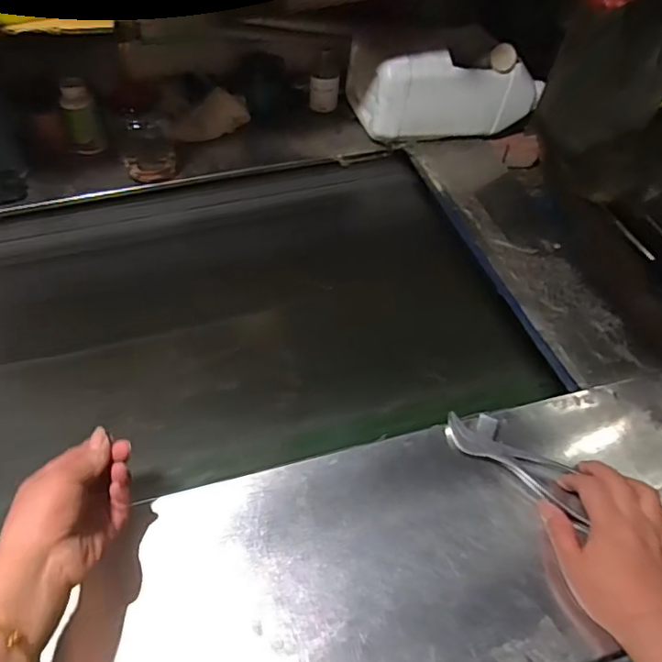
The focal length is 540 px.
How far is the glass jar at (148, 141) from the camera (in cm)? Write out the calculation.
Edges: (148, 111), (148, 184)
Physical size: about 10.6 cm
Apparent size = 184 - 111 = 73 px
Depth = focal length * physical size / apparent size = 540 * 10.6 / 73 = 78.4 cm
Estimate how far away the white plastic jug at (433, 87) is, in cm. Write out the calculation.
Edges: (346, 91), (537, 102)
Physical size: about 30.1 cm
Apparent size = sqrt((537 - 346)^2 + (102 - 91)^2) = 191 px
Depth = focal length * physical size / apparent size = 540 * 30.1 / 191 = 85.1 cm
